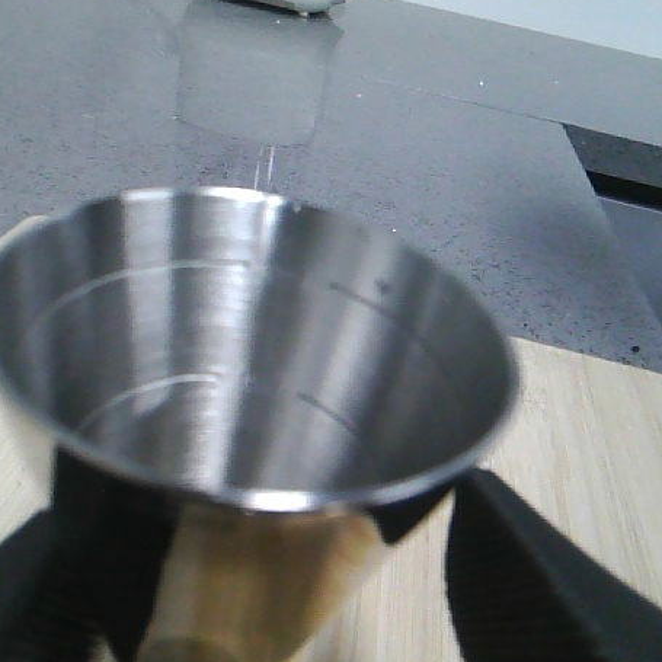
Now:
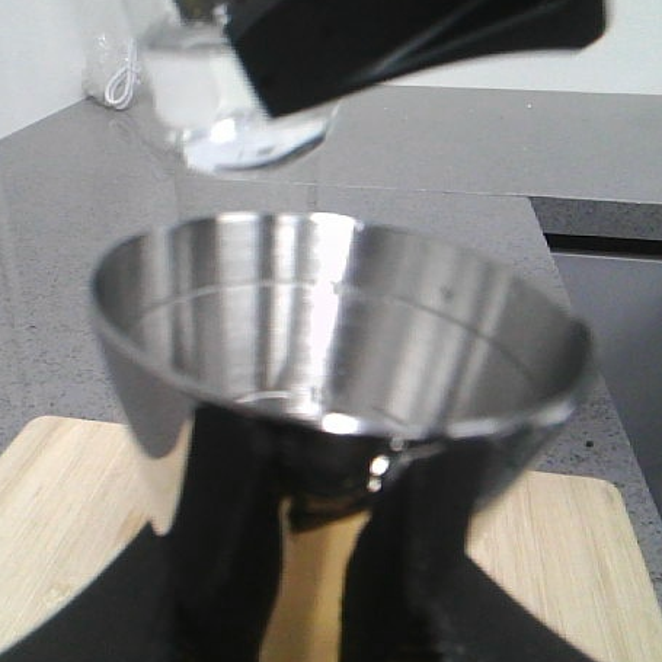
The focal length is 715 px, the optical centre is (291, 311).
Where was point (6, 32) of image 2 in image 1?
out of view
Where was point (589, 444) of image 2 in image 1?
[636, 349]
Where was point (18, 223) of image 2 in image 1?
[15, 44]
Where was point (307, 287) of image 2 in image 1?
moved
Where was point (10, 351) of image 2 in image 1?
[2, 158]
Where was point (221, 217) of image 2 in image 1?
moved
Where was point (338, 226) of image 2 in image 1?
moved
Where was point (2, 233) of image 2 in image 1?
out of view
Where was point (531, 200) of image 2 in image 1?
[565, 127]
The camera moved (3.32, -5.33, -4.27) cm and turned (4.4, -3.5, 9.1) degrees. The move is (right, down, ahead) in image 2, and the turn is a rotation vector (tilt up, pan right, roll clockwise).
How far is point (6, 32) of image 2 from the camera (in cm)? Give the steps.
Match in image 1: out of view, so can't triangulate
Depth ~ 88.7 cm
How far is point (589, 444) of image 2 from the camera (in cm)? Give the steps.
Match in image 1: (636, 349)
Lens distortion: small
Without the rotation = (636, 349) rotated by (-4.4, 3.5, -9.1) degrees = (699, 345)
Disparity in x = 699 - 589 = 110 px
Pixels from centre = 699 - 291 = 408 px
Depth = (focal length * move right - pixels from centre * move ahead) / disparity = (715 * 3.32 - 408 * (-4.27)) / 110 = (2373.8 - (-1742.16)) / 110 = 4115.96 / 110 = 37.4 cm
